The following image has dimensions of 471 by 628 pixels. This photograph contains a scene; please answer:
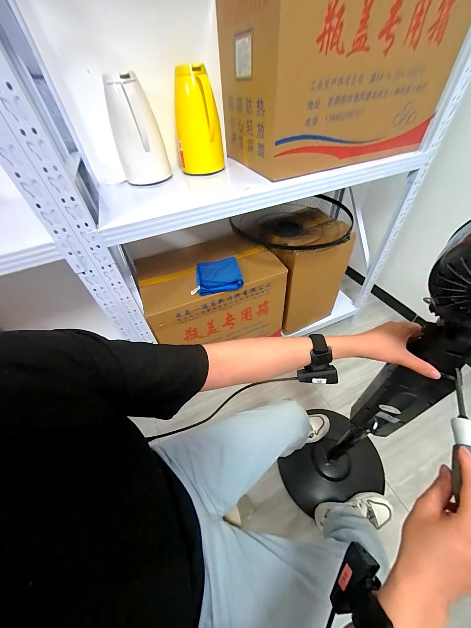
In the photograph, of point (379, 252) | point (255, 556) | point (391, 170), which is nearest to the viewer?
point (255, 556)

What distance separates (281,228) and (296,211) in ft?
0.744

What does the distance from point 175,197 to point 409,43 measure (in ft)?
2.579

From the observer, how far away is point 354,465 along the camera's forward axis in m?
0.947

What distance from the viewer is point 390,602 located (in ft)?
0.791

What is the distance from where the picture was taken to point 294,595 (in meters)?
0.402

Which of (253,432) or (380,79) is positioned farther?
(380,79)

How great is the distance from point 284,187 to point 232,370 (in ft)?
1.974

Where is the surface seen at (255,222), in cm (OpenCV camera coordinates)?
(10.1, -45.6, 115.8)

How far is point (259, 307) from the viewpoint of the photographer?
3.424 feet

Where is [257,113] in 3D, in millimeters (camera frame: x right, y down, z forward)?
(63, -573, 665)

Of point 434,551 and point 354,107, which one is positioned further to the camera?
point 354,107

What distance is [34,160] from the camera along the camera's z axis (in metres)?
0.472

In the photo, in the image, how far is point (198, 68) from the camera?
0.638 metres

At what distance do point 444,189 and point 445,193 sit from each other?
29 mm

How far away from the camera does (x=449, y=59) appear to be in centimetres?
66.7

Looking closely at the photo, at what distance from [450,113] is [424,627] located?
1.212 meters

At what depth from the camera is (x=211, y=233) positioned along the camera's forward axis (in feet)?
3.738

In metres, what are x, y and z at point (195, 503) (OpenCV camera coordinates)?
(-0.080, 0.378, 0.465)

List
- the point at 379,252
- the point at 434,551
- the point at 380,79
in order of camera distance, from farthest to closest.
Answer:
the point at 379,252 > the point at 380,79 > the point at 434,551

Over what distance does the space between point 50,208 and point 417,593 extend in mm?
855

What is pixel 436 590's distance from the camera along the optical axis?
0.756 feet

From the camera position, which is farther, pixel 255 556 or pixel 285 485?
pixel 285 485
